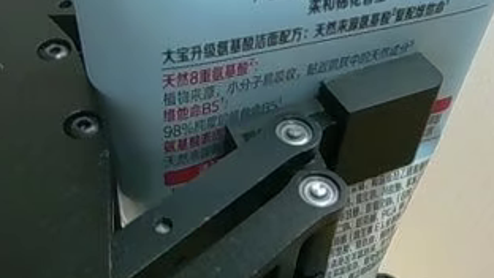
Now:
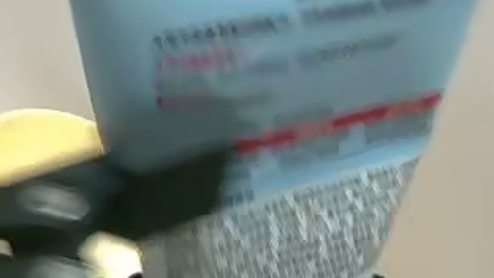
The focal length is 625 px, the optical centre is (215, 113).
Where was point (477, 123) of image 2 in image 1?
out of view
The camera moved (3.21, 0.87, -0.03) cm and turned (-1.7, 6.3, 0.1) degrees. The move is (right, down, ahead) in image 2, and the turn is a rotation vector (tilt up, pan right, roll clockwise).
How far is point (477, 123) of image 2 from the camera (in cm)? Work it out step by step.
Match in image 1: out of view, so can't triangulate
Depth by eye: about 30.4 cm
